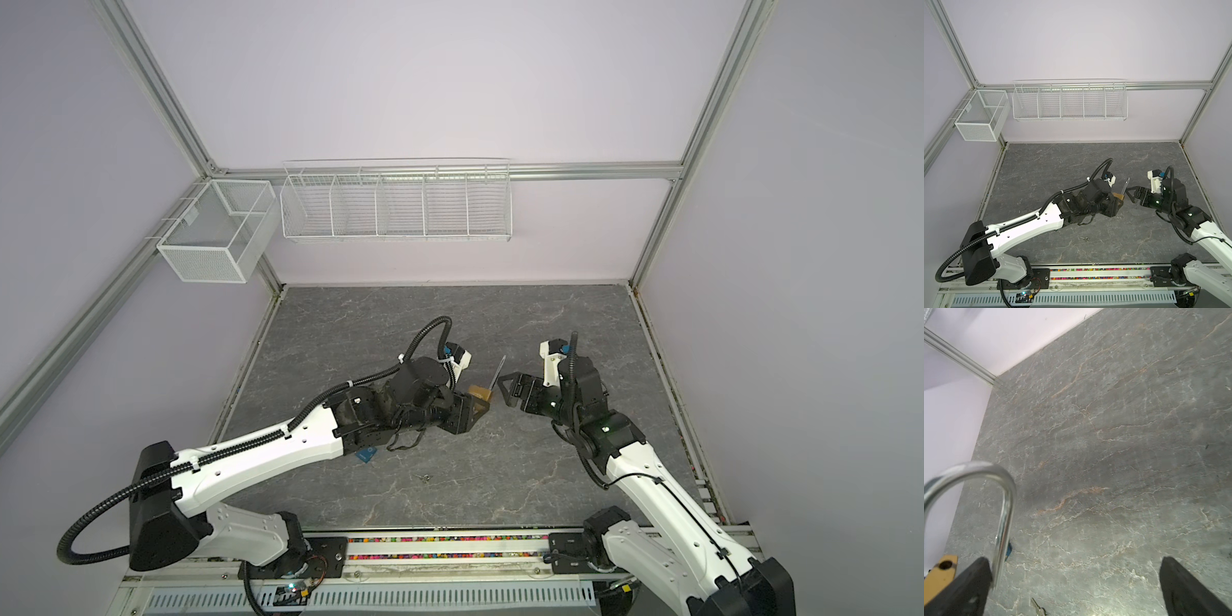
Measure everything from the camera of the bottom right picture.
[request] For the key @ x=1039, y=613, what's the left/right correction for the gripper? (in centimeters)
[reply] The side offset from the fingertips to the key @ x=1039, y=613 works out to 5.7 centimeters left.
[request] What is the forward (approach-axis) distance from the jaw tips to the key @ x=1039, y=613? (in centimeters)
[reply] The axial distance from the jaws to the key @ x=1039, y=613 is 11.6 centimeters.
